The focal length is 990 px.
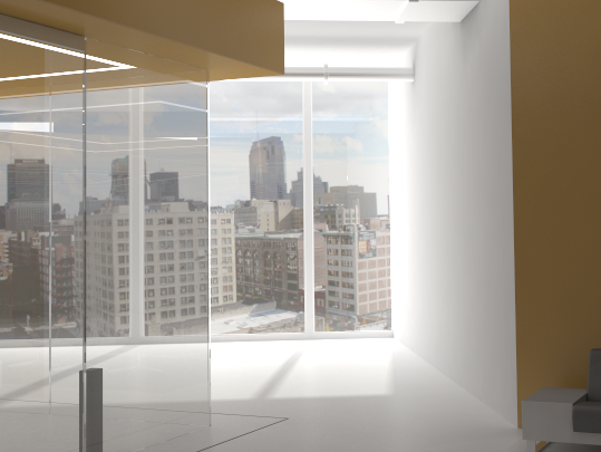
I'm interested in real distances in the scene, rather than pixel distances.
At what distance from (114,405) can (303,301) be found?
8.89 meters

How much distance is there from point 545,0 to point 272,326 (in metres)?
9.28

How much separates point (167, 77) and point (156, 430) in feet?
9.88

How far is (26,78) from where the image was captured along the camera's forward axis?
7170 mm

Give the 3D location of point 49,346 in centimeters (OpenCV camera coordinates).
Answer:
(-181, 87, 737)

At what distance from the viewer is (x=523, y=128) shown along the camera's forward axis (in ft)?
28.6

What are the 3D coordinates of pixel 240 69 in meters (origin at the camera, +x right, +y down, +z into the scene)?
(-0.56, -1.46, 9.24)

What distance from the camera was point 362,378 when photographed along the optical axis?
12000 mm

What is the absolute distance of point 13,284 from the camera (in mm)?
7056

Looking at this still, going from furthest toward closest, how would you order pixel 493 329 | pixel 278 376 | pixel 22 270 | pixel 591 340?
1. pixel 278 376
2. pixel 493 329
3. pixel 591 340
4. pixel 22 270

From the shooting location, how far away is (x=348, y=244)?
55.1 feet

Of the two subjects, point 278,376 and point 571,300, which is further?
point 278,376

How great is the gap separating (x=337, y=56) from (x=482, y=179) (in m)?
5.80

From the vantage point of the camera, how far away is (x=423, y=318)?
13.7m

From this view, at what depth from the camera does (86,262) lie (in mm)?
7716

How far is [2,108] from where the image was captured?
6.97 metres

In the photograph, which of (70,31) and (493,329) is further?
(493,329)

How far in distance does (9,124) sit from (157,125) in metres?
1.72

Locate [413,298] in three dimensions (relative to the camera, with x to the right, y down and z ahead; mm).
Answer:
(1668, 1070, 14585)

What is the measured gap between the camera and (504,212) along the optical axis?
9.07 metres

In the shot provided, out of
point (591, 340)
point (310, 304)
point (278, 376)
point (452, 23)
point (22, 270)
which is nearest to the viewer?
point (22, 270)

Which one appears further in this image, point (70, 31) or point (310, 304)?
point (310, 304)

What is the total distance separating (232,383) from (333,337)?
5.01 m
